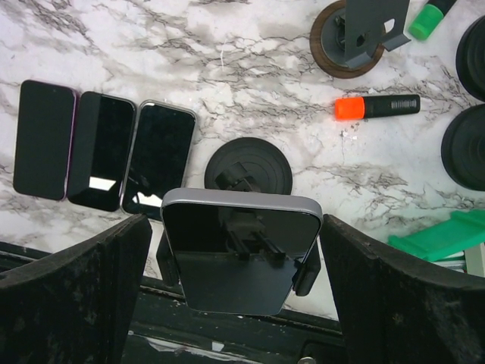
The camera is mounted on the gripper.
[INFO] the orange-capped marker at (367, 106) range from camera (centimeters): 36.2
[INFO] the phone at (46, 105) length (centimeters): 14.4
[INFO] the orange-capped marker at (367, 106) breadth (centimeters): 2.6
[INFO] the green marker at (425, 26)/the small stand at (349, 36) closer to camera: small stand
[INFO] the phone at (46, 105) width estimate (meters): 0.069
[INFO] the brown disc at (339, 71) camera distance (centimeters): 36.7
